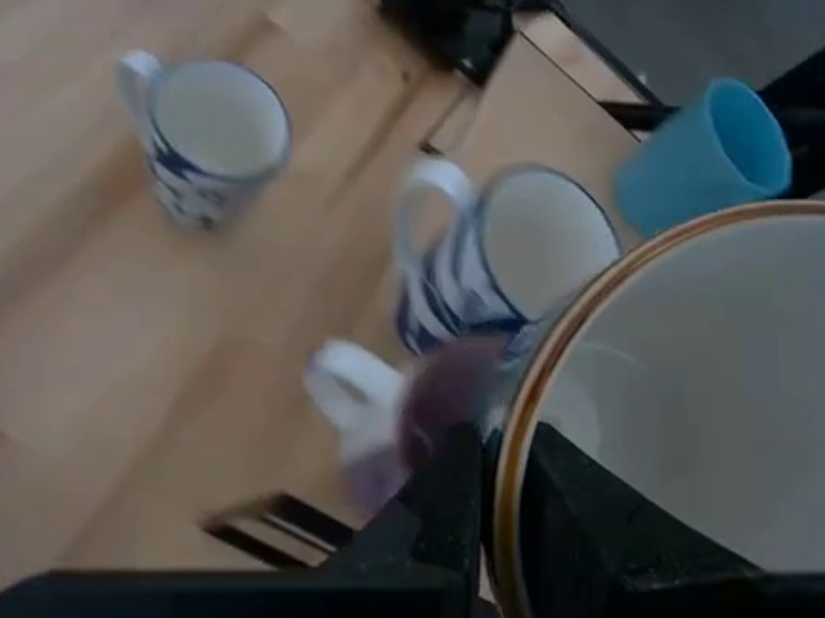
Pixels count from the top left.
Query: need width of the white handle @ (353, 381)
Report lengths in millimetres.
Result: 33 mm
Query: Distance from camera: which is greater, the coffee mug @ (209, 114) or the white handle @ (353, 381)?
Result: The coffee mug
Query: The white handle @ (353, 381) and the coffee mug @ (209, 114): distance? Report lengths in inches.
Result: 9.1 in
